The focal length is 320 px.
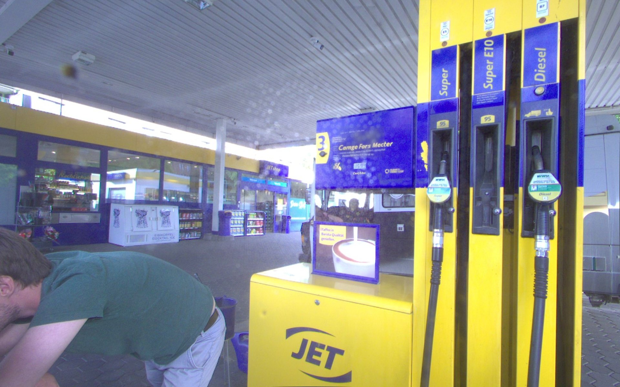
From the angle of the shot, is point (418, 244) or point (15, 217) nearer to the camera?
point (418, 244)

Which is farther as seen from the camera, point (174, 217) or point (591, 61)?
point (174, 217)

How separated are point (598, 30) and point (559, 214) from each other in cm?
61

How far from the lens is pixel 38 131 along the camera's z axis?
832cm

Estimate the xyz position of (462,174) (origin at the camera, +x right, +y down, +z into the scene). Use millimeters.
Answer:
(627, -99, 1304)

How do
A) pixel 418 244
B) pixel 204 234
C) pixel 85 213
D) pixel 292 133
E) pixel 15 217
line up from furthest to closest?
pixel 292 133 > pixel 204 234 > pixel 85 213 > pixel 15 217 > pixel 418 244

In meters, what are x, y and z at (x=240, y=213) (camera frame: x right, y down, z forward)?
(-3.06, 0.61, 13.87)

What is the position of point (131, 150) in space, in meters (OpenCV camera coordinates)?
(-5.85, -1.53, 10.38)

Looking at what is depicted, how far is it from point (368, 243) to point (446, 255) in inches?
49.6

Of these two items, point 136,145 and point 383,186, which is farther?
point 136,145

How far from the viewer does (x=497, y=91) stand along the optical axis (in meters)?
1.07

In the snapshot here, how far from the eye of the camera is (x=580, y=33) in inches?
40.8

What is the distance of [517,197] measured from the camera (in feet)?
3.55

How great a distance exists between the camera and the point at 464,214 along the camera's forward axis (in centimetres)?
122

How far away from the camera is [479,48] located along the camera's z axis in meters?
1.09

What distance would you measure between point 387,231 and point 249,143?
13.0 m

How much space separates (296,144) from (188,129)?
524 cm

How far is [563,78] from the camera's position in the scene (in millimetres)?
1147

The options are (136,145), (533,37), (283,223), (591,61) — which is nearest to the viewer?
(533,37)

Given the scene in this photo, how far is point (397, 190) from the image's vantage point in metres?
1.44

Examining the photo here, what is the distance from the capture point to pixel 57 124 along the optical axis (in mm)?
8659

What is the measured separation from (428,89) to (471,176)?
1.28 feet

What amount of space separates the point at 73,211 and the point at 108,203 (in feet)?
3.09
